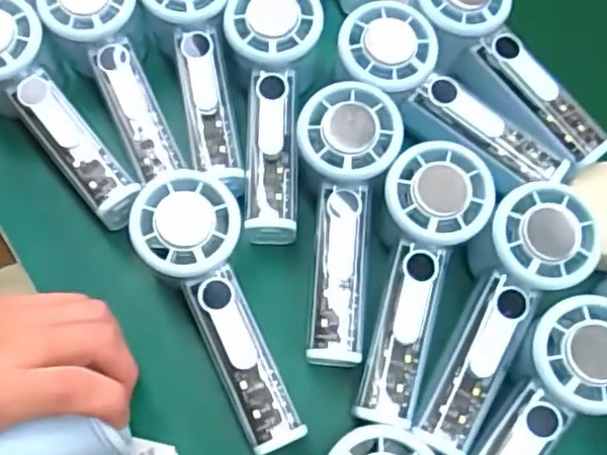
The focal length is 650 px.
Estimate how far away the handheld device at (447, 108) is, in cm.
38.8
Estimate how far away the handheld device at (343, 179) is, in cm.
36.4
